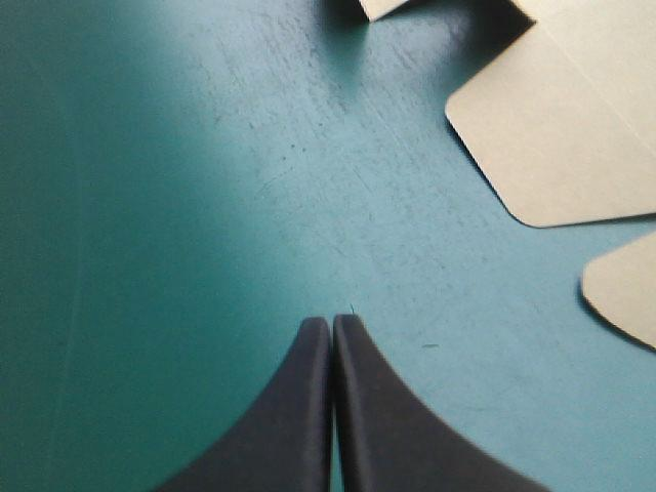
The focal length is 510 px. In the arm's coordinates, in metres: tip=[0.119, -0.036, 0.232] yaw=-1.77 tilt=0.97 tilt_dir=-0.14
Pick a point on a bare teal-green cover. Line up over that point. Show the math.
Bare teal-green cover: at (186, 205)
Spot straight below the gripper: (362, 474)
Offset right in the picture: about -0.121 m
Offset up in the picture: about 0.189 m
Picture right, in the arm's axes = (cos(yaw), sin(yaw)) = (cos(-1.77), sin(-1.77)) = (-0.198, -0.980)
Picture up, in the arm's axes = (-sin(yaw), cos(yaw)) = (0.980, -0.198)
Move = offset right * picture right + offset up * picture up = -0.121 * (-0.198, -0.980) + 0.189 * (0.980, -0.198) = (0.209, 0.081) m
New position = tip + move = (0.119, -0.036) + (0.209, 0.081) = (0.328, 0.045) m
Distance to move = sqrt(0.209^2 + 0.081^2) = 0.224 m
Lined up already (within 0.02 m)? 0.224 >= 0.02, so no
